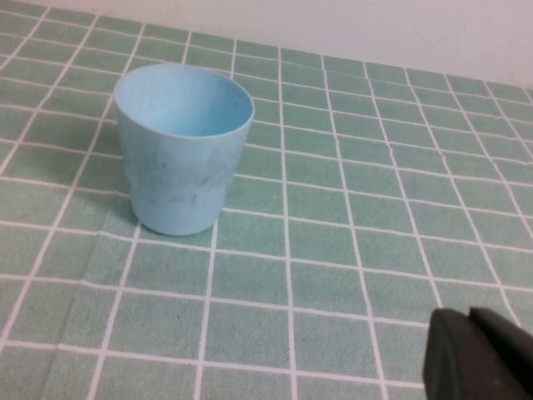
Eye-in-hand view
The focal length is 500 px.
what depth is the cup at (x=184, y=116) at
Give it in centimeters. A rough figure will do. Number only. 34
Figure out the length of the cup at (x=184, y=116). Give it in centimeters. A rough figure will do. Number only. 11
Is the cup at (x=184, y=116) more than 13 cm wide, edge to edge? Answer yes or no. No.
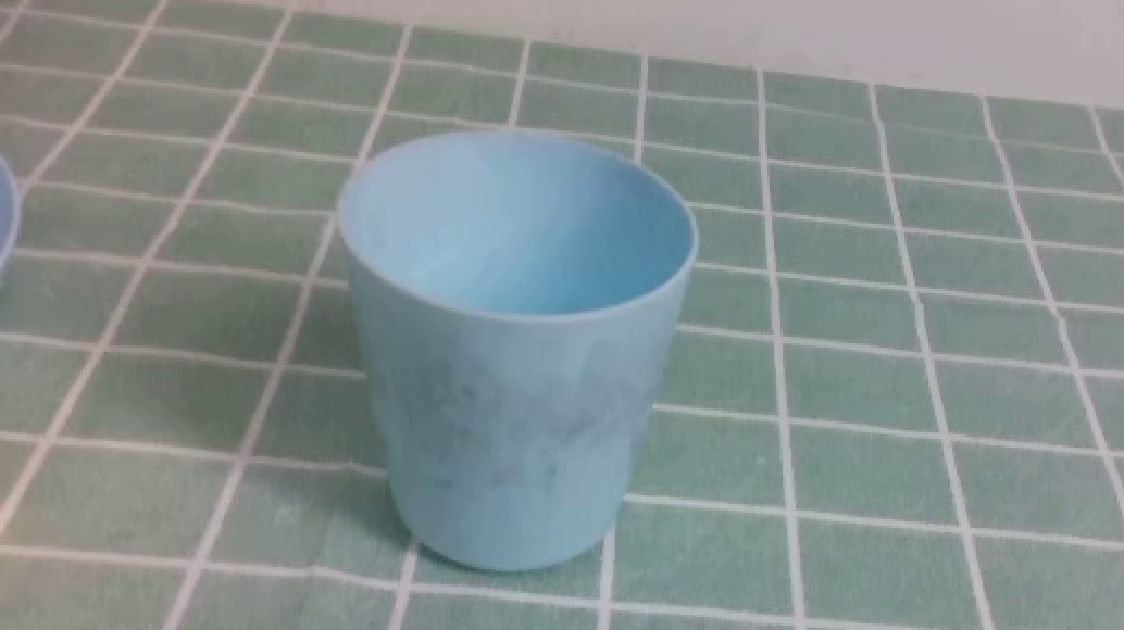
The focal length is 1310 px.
what depth is the cup at (x=518, y=259) at
Give it in centimeters. A rough figure will do. Number only. 34
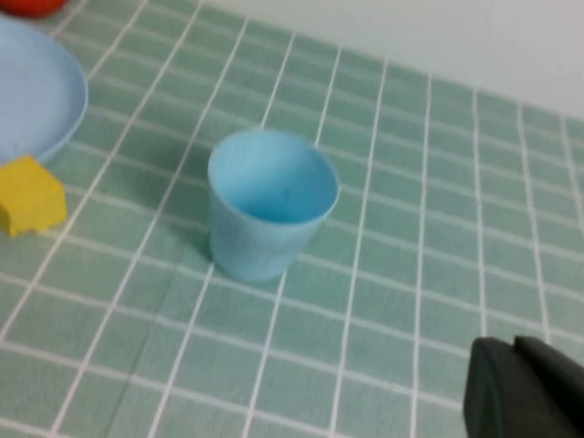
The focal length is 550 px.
what depth is the cup at (x=275, y=186) at
Give it in centimeters. A rough figure will do. Number only. 38
